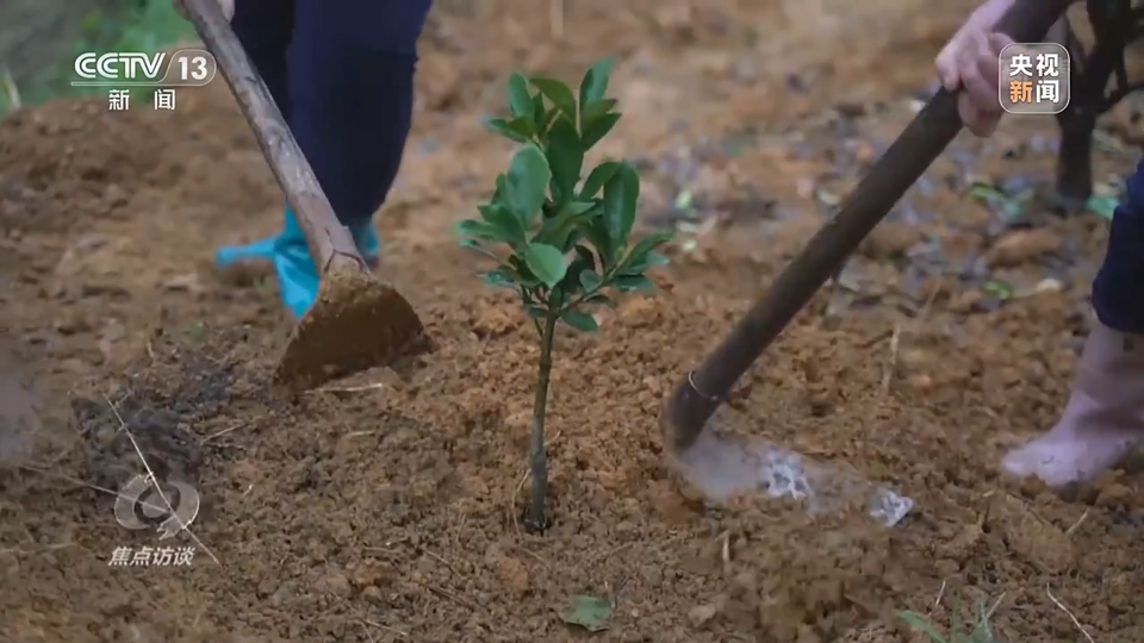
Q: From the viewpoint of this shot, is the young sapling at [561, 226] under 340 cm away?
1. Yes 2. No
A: 1
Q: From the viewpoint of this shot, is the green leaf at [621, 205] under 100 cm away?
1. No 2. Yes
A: 1
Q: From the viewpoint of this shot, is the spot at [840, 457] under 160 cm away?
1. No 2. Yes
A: 1
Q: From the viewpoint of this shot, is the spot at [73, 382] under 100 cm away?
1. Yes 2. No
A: 2
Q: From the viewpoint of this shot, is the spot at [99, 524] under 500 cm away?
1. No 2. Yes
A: 2
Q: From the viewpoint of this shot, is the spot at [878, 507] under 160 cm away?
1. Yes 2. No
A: 2
